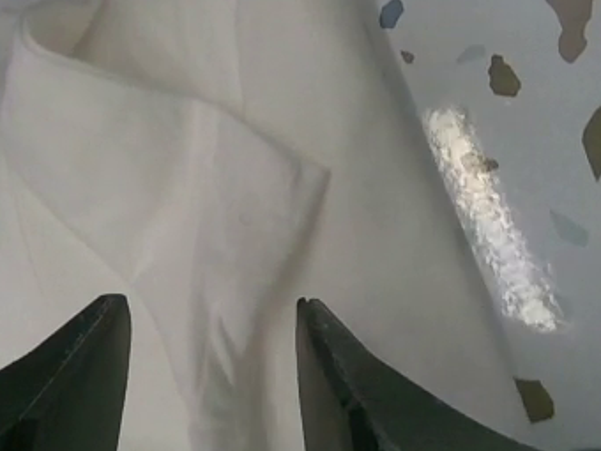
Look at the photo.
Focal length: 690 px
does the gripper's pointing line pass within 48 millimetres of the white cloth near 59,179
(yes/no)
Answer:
No
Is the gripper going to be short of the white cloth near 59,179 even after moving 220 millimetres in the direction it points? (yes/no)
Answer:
No
